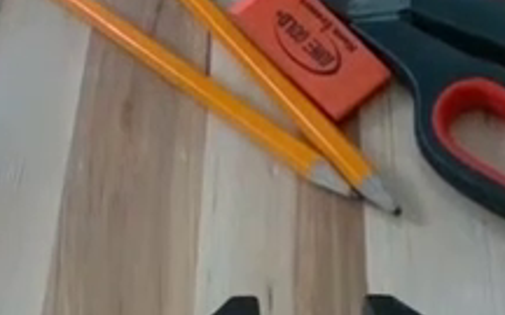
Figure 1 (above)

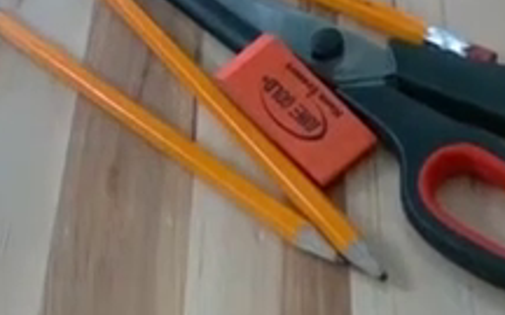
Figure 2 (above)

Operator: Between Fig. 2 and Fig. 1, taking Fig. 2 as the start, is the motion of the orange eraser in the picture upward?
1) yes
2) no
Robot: 1) yes
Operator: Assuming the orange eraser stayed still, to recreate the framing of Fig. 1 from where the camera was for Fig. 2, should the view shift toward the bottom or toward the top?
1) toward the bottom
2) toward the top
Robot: 1) toward the bottom
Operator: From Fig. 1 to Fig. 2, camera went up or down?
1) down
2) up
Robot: 2) up
